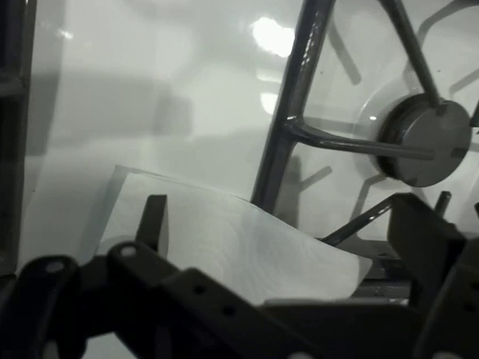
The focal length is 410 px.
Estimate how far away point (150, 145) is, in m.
0.250
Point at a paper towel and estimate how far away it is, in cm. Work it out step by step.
Pixel: (223, 241)
Edges: (112, 207), (357, 286)
Apparent size = sqrt((357 - 112)^2 + (286 - 207)^2) = 257 px
True size ≈ 16.5 cm
Distance from the camera = focal length * true size / apparent size = 410 * 16.5 / 257 = 26.3 cm
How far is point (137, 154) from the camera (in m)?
0.250
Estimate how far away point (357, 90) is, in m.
0.297
